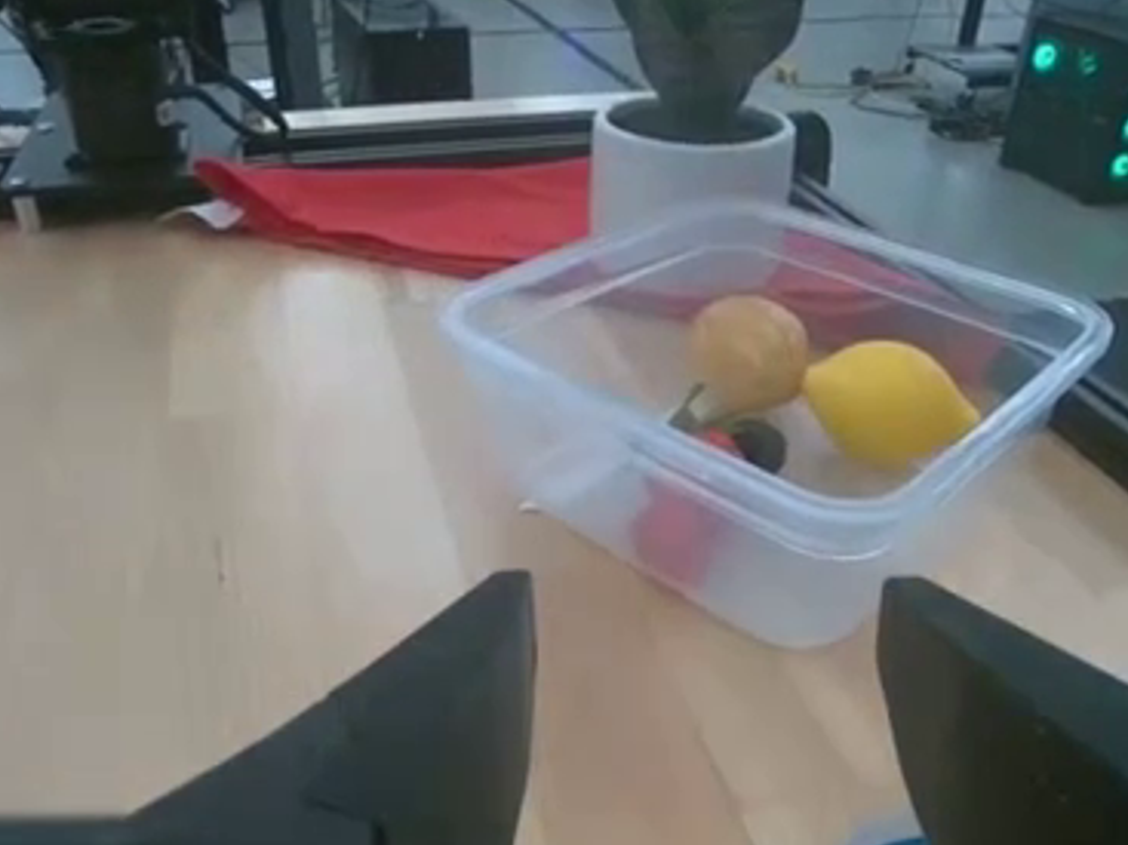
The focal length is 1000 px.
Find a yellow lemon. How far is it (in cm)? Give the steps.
Location: (889, 400)
Opposite edges: (832, 442), (938, 362)
Apparent span = √((938 - 832)² + (442 - 362)²) = 133 px
Physical span ≈ 4.7 cm
Distance from the camera = focal length × physical span / apparent span = 1000 × 4.7 / 133 = 35.3 cm
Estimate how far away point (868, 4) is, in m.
4.555
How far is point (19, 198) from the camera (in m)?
0.540
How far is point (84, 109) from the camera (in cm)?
54.2
